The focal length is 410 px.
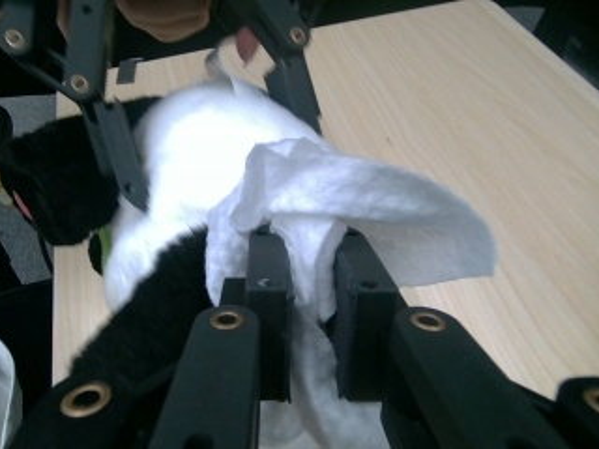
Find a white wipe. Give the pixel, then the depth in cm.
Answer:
[371,212], 10.1 cm

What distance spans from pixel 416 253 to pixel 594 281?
310 mm

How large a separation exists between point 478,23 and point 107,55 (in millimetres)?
567

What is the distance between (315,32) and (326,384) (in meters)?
0.547

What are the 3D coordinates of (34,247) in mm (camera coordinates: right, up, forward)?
(-751, -67, 1083)

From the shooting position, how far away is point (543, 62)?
1.705 ft

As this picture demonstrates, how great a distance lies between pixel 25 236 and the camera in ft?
3.615

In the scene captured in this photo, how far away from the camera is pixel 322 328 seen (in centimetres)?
8.9

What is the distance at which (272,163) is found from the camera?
0.094 m

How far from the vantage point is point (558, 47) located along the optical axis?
5.637 ft

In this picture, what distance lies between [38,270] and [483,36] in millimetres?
1136

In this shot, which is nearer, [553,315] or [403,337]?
[403,337]

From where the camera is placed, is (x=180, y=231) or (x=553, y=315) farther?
(x=553, y=315)

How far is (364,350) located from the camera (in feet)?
0.254

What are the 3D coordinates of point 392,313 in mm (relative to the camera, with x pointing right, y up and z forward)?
(17, -16, 76)

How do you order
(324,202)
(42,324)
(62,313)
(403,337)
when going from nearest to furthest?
(403,337) < (324,202) < (62,313) < (42,324)

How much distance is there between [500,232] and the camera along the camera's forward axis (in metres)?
0.376

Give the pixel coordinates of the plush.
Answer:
(184, 141)

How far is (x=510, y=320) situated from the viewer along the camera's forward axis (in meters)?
0.330
